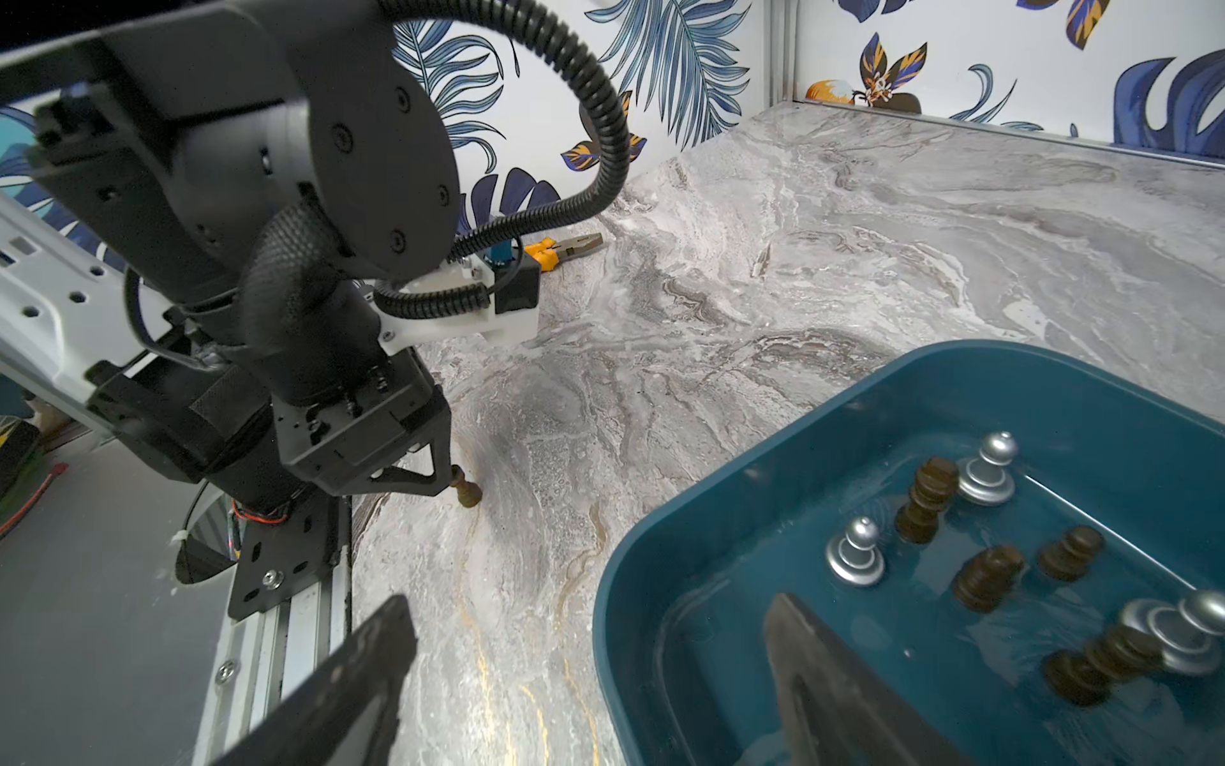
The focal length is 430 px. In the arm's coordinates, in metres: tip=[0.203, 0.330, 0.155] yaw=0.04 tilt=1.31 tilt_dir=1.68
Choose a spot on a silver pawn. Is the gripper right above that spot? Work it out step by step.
Silver pawn: at (857, 562)
Spot straight below the gripper: (668, 740)
Error right in the image: about 0.099 m
Error up in the image: about 0.062 m
Image right, in the arm's axes = (cos(yaw), sin(yaw)) = (cos(0.04), sin(0.04)) = (0.999, 0.040)
Image up, in the arm's axes = (-sin(yaw), cos(yaw)) = (-0.040, 0.999)
Move = error right * image right + error up * image up = 0.099 * (0.999, 0.040) + 0.062 * (-0.040, 0.999) = (0.096, 0.066) m
Target = tip + move = (0.203, 0.330) + (0.096, 0.066) = (0.299, 0.396) m
Distance to move = sqrt(0.096^2 + 0.066^2) = 0.116 m
Lined up (within 0.02 m)? 0.116 >= 0.02, so no
